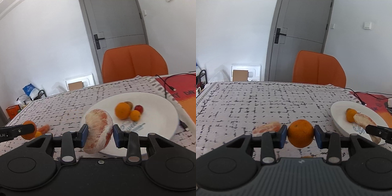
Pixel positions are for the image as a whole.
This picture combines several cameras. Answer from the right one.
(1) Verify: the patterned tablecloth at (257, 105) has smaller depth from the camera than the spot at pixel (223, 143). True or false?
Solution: false
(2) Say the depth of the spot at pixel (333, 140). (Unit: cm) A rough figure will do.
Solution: 8 cm, roughly.
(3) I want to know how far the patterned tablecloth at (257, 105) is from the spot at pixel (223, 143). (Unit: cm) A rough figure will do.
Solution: It comes to 16 cm.
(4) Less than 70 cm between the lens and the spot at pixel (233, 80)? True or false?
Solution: false
